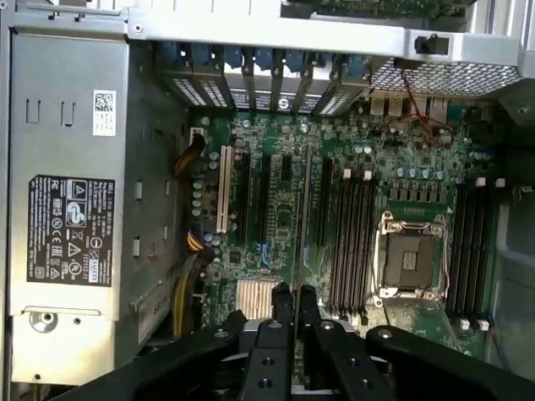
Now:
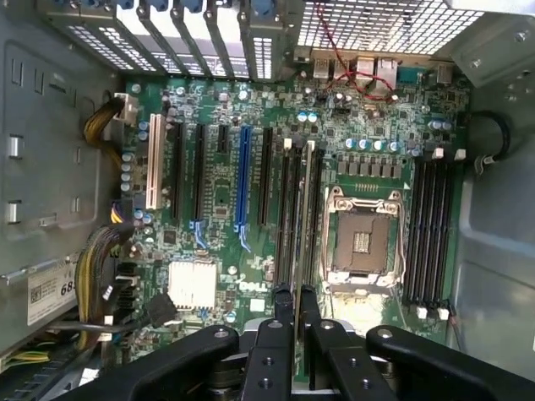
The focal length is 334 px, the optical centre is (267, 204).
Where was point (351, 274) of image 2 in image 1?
[399, 290]
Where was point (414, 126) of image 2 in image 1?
[457, 156]
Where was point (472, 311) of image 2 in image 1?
[509, 323]
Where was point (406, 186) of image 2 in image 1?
[449, 210]
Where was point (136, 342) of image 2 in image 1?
hidden
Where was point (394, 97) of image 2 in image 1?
[441, 131]
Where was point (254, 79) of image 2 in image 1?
[315, 114]
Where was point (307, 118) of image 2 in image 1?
[363, 150]
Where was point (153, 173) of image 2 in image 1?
[223, 200]
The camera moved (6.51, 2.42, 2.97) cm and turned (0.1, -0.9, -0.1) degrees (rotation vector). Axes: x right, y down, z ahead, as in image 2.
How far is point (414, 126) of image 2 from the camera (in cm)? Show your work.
In image 1: (457, 156)
Lens distortion: small
Without the rotation = (457, 156) rotated by (-0.1, 0.9, 0.1) degrees = (464, 156)
Shift in x = 464 - 414 = 50 px
Pixels from centre = 464 - 267 = 197 px
Depth = (focal length * move right - pixels from centre * move ahead) / shift = (334 * 6.51 - 197 * 2.97) / 50 = (2174.34 - 585.09) / 50 = 1589.25 / 50 = 31.8 cm
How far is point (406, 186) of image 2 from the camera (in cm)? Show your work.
In image 1: (449, 210)
Lens distortion: small
Without the rotation = (449, 210) rotated by (-0.1, 0.9, 0.1) degrees = (456, 211)
Shift in x = 456 - 406 = 50 px
Pixels from centre = 456 - 267 = 189 px
Depth = (focal length * move right - pixels from centre * move ahead) / shift = (334 * 6.51 - 189 * 2.97) / 50 = (2174.34 - 561.33) / 50 = 1613.01 / 50 = 32.3 cm
